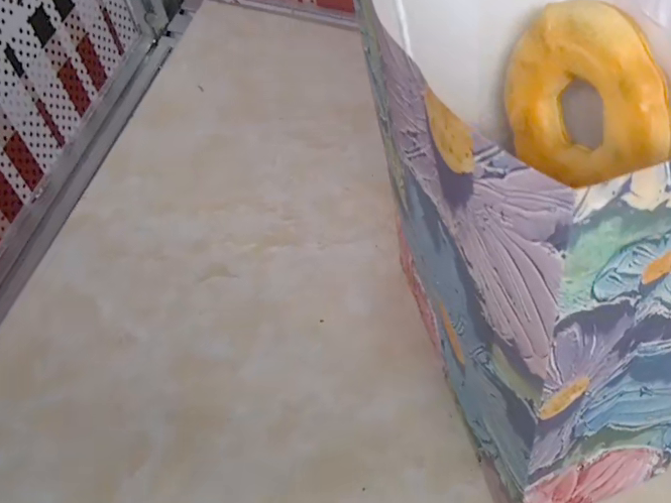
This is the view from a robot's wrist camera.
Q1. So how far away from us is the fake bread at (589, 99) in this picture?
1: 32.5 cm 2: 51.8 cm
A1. 1: 32.5 cm

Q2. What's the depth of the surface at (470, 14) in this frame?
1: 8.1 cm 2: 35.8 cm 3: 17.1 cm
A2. 2: 35.8 cm

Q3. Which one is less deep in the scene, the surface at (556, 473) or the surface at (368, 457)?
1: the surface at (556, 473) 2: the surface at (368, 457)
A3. 1: the surface at (556, 473)

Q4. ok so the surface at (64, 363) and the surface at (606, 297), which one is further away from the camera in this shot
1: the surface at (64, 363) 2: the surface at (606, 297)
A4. 1: the surface at (64, 363)

